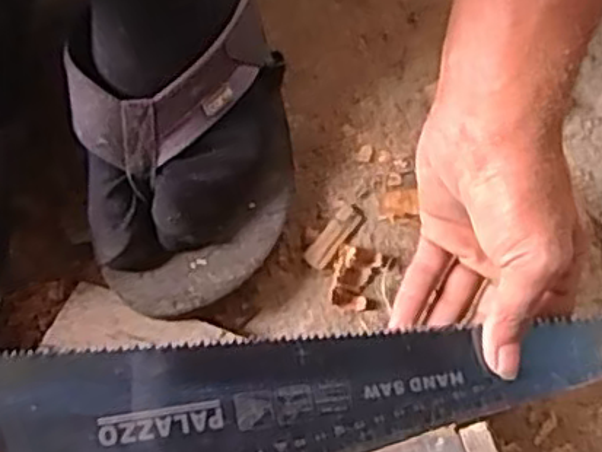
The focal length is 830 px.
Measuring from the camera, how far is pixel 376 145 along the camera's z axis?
486mm

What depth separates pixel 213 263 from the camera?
43.8 cm

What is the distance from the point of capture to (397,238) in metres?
0.473

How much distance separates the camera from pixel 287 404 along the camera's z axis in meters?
0.392

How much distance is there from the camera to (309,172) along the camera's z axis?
481 mm

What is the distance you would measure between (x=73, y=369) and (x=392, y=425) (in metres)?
0.156

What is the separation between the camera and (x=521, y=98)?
0.359 meters

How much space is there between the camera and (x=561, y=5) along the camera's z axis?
0.341 metres

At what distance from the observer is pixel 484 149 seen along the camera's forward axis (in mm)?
368

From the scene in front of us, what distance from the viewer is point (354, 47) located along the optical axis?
50.4cm

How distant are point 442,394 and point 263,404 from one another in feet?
0.281

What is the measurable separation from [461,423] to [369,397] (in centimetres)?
4.4

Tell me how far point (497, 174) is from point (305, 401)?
0.449 ft

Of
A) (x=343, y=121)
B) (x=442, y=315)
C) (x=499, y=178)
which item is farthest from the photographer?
(x=343, y=121)

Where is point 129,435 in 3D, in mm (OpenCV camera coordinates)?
(-82, 99, 383)

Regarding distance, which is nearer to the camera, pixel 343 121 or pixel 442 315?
pixel 442 315

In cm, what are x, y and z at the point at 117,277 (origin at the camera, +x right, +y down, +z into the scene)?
(-9.8, 2.8, 43.5)

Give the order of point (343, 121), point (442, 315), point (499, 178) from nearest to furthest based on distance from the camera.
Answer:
1. point (499, 178)
2. point (442, 315)
3. point (343, 121)

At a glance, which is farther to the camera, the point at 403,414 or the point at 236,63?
the point at 236,63

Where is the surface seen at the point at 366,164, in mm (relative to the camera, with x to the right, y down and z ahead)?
(37, -35, 483)

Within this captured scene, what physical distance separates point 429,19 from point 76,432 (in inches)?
12.27

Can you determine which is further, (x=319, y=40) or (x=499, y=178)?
(x=319, y=40)

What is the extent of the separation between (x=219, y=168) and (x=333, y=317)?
4.07 inches
